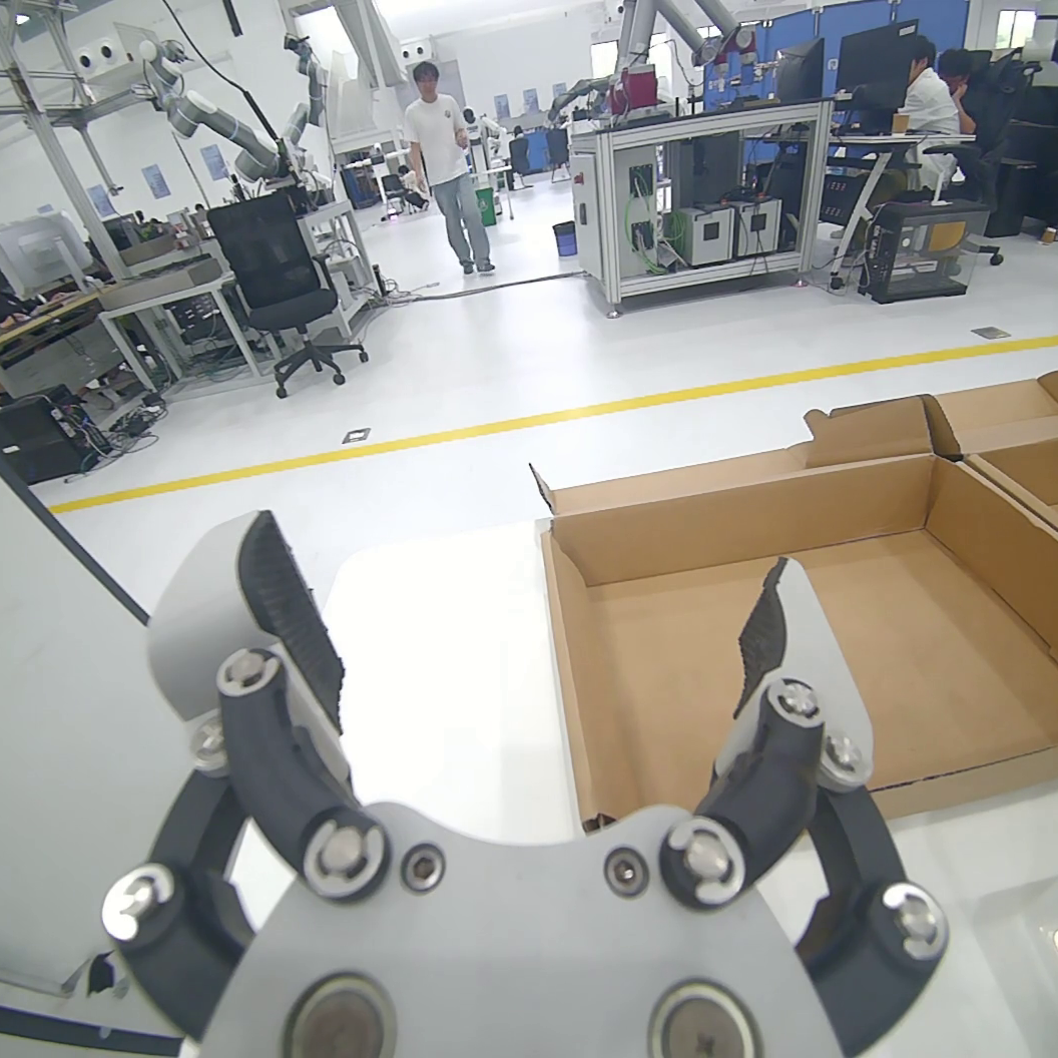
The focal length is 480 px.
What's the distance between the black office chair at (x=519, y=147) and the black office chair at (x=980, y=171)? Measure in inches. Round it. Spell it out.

One hundred seventy-six inches

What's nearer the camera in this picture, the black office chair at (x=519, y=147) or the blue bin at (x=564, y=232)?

The blue bin

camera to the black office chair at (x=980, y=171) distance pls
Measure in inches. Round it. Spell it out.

Ninety-seven inches

